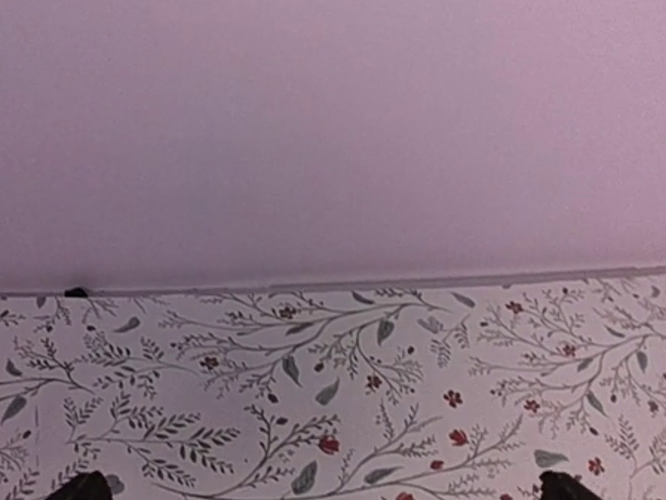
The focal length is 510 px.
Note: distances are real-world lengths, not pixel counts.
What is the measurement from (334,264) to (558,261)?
276mm

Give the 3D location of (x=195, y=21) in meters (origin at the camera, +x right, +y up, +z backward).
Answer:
(-0.105, 0.175, -0.351)

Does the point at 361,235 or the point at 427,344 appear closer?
the point at 427,344

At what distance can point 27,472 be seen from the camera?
0.32 m

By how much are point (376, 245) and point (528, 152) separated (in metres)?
0.18

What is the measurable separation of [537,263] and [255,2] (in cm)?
42.3

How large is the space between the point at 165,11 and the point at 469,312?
39.5cm

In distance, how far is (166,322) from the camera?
1.494ft

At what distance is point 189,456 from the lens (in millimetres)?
352

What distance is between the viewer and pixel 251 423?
1.254 ft

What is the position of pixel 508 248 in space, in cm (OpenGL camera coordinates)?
(19.7, 0.2, -54.8)

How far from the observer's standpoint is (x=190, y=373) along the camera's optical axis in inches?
16.27

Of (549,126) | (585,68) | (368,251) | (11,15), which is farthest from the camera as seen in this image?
(368,251)

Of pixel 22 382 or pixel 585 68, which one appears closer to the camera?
pixel 22 382

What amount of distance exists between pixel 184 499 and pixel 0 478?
0.499 feet

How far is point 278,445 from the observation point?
1.208ft

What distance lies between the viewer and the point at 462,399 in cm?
41.5

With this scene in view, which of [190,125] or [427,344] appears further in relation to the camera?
[427,344]

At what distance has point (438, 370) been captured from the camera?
0.44 meters

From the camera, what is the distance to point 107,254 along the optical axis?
470 millimetres

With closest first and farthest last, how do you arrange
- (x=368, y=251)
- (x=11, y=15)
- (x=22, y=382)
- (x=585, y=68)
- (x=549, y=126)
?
(x=11, y=15) < (x=22, y=382) < (x=585, y=68) < (x=549, y=126) < (x=368, y=251)

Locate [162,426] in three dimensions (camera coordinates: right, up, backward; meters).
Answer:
(-0.135, -0.140, -0.370)
